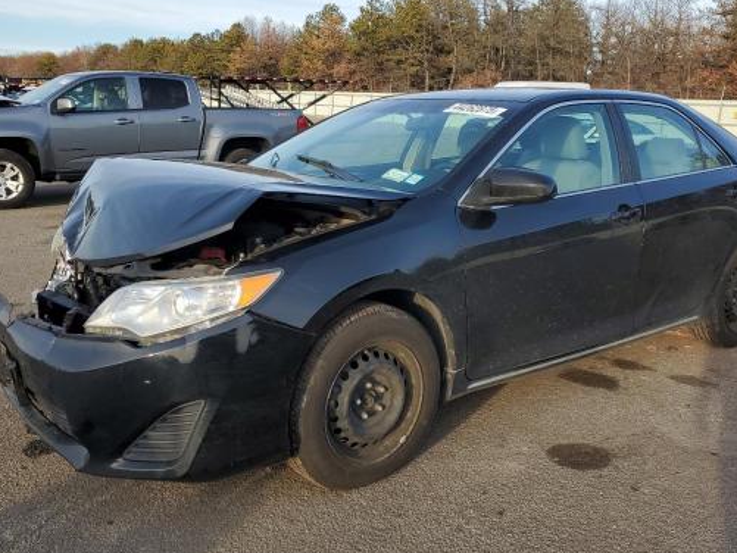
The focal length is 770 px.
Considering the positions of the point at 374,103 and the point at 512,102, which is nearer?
the point at 512,102

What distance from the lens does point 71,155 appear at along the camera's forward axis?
1018cm

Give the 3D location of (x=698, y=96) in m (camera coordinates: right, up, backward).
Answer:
(20.67, 11.31, -47.82)

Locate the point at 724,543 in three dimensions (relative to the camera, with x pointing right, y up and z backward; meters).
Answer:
(1.28, -0.96, -2.76)

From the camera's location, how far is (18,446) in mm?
3370

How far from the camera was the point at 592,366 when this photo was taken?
458 cm

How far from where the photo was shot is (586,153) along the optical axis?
3.89 m

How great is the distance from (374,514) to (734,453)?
174cm

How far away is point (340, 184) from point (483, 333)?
0.91 metres

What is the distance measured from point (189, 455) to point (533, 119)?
7.27 ft

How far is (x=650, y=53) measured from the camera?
5198cm

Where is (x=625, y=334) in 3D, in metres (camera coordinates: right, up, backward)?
(1.36, -0.31, -4.04)

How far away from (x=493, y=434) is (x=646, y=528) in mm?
896

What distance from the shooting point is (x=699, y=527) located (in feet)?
9.39

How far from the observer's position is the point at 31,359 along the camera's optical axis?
9.05ft

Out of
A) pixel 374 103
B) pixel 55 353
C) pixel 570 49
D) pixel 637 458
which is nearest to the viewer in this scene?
pixel 55 353

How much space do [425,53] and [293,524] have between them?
207 feet

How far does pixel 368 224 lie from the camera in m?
3.02

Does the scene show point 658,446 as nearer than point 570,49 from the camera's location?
Yes

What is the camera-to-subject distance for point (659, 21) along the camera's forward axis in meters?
53.8

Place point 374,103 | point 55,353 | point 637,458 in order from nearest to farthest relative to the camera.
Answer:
point 55,353 < point 637,458 < point 374,103

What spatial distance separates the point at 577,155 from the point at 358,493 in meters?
2.01

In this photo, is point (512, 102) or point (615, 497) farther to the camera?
point (512, 102)
